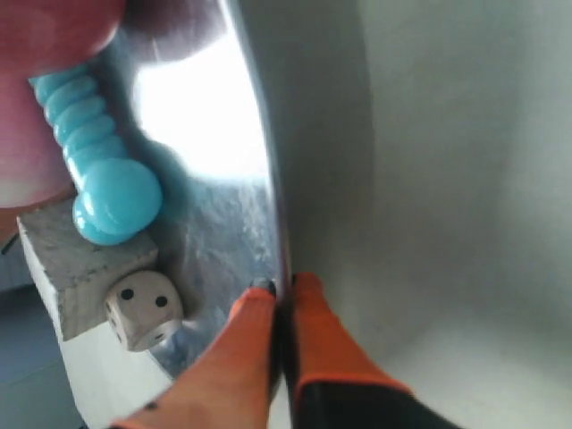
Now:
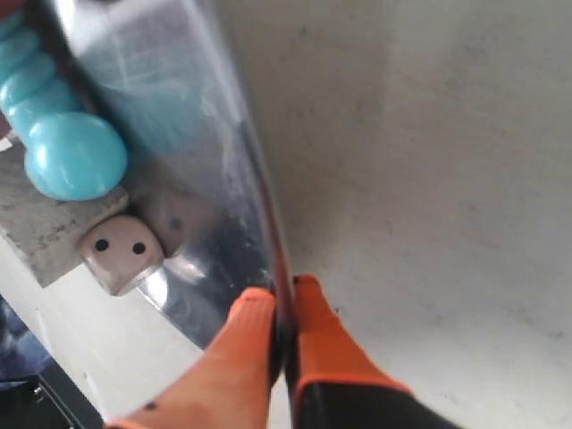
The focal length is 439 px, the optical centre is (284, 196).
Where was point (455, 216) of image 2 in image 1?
out of view
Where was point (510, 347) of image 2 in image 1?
out of view
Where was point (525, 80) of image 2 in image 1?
[409, 358]
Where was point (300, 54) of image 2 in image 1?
hidden
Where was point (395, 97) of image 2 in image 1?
hidden
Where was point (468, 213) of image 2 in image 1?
out of view
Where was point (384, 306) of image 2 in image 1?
out of view
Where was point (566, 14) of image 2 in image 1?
[414, 316]
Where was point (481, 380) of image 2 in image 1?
out of view
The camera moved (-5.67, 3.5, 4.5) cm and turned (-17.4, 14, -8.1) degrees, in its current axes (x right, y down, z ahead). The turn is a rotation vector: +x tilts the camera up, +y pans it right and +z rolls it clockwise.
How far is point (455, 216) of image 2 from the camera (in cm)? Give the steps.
In image 1: out of view, so can't triangulate
Estimated depth ≈ 12.6 cm
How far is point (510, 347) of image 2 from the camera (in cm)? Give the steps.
In image 1: out of view, so can't triangulate
Estimated depth ≈ 12.9 cm
